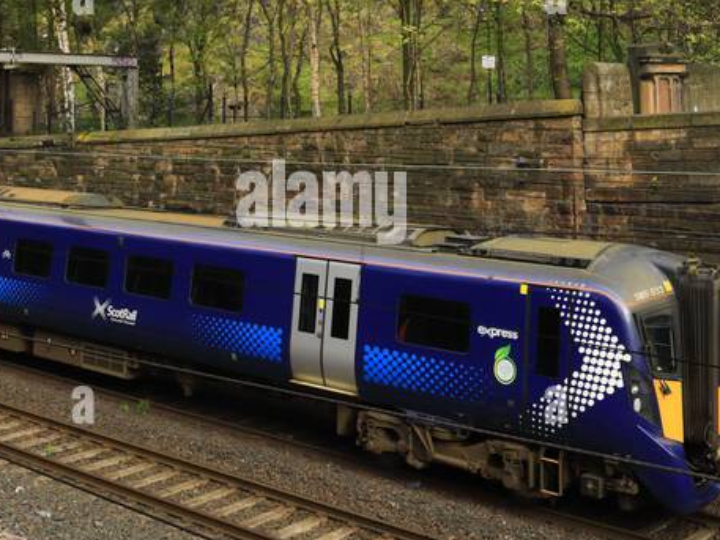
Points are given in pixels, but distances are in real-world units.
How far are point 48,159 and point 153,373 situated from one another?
1204cm

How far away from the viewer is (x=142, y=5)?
3413 centimetres

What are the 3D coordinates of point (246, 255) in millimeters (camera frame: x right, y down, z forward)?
(-1530, -189, 13083)

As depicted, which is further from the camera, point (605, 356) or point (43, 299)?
point (43, 299)

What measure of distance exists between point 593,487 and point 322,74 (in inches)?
1129

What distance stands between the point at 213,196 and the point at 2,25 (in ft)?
79.9

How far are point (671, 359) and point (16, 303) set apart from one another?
10516 mm

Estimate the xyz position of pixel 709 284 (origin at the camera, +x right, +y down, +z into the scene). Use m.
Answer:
(3.85, 0.16, 11.00)

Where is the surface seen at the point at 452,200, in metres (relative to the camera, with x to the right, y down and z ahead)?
(1.62, -1.22, 17.38)

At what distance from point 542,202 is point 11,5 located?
2397 centimetres

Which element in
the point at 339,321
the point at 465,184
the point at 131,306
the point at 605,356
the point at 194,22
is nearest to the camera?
the point at 605,356

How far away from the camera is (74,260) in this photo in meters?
15.2

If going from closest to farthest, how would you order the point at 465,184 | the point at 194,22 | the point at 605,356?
the point at 605,356
the point at 465,184
the point at 194,22

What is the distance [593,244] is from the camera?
1140 centimetres

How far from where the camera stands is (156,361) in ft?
49.2

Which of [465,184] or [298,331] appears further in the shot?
[465,184]

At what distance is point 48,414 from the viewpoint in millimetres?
13934

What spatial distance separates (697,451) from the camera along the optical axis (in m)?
10.8

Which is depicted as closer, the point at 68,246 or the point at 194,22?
the point at 68,246

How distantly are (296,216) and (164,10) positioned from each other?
71.4ft

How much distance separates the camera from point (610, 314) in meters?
10.2

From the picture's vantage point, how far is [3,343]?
16.6m

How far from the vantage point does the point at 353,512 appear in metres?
10.6
